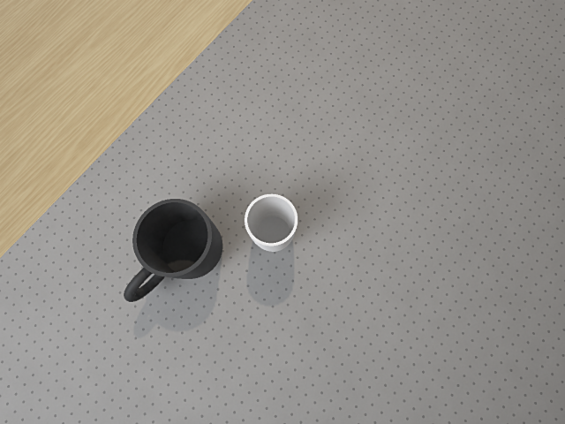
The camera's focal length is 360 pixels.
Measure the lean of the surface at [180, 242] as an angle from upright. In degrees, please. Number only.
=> 90
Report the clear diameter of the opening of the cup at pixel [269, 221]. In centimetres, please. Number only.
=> 4.3
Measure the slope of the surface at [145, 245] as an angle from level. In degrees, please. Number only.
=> 89
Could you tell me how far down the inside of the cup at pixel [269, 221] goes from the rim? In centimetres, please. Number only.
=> 6.8
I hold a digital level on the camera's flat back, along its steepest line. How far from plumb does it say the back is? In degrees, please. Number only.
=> 76
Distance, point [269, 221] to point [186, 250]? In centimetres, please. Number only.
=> 9.4
